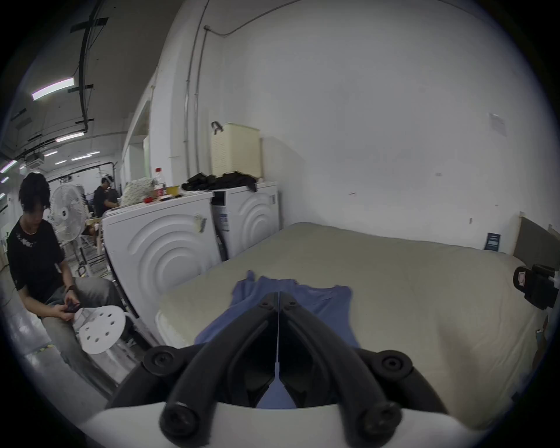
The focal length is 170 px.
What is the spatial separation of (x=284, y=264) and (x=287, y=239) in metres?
0.296

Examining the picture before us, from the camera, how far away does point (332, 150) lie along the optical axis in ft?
3.677

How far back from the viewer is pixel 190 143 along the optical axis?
4.582ft

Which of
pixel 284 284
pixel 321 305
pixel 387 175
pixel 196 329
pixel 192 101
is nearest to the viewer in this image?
pixel 196 329

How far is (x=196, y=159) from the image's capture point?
58.83 inches

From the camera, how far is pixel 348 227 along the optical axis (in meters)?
1.209

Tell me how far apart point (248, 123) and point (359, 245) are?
4.898 ft

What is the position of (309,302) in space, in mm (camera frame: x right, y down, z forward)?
(92, 251, 493)

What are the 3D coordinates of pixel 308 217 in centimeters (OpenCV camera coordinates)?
(23.8, -6.2, 138.2)

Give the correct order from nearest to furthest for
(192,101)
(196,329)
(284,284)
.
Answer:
(196,329)
(284,284)
(192,101)

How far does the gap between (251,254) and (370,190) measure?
35.82 inches

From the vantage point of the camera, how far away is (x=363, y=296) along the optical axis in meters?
0.489

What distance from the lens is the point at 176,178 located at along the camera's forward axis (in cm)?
135.8

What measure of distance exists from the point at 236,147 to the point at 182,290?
1.035 metres

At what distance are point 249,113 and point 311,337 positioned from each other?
180.7 cm

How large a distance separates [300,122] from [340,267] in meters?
1.144

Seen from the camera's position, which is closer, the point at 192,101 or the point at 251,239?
the point at 251,239

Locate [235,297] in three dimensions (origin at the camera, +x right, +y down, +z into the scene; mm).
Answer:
(-153, 250, 516)

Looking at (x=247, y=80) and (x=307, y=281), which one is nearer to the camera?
(x=307, y=281)

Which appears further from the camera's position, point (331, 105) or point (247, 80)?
point (247, 80)

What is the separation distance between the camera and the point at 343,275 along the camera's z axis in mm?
620

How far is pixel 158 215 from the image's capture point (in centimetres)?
57.2

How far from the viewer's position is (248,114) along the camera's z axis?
1.416m
